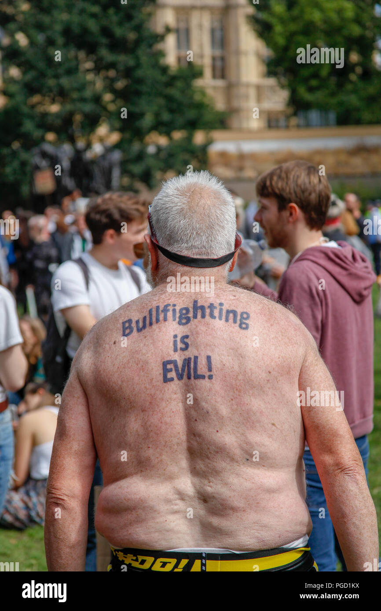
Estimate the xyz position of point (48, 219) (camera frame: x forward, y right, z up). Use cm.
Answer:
(1366, -292, 177)

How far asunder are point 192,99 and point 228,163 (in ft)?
13.1

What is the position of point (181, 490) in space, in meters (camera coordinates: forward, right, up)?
(1.68, -0.02, -0.47)

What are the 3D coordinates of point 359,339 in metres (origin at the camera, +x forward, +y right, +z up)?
(2.81, 0.71, -0.14)

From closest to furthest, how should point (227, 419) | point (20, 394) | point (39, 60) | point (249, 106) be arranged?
1. point (227, 419)
2. point (20, 394)
3. point (39, 60)
4. point (249, 106)

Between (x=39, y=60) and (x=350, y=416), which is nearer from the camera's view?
(x=350, y=416)

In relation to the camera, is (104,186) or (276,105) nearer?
(104,186)

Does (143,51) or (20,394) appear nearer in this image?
(20,394)

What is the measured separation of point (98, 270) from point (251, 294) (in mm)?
1819

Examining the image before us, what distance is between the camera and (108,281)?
3.52 metres

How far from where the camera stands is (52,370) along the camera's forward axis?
138 inches

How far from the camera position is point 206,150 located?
3231 centimetres

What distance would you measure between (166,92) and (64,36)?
16.9 feet

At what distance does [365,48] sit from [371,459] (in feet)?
121

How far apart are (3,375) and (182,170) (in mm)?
27657

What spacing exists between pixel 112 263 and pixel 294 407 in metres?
2.00

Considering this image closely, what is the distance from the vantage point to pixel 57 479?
5.89 feet

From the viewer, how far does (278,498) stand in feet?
5.60

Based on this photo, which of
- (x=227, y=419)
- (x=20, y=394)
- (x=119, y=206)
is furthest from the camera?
(x=20, y=394)

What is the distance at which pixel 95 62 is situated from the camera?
3014 cm

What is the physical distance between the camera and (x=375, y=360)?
854 centimetres

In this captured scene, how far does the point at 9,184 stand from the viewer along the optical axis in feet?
96.1

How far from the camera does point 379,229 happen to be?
13352 millimetres
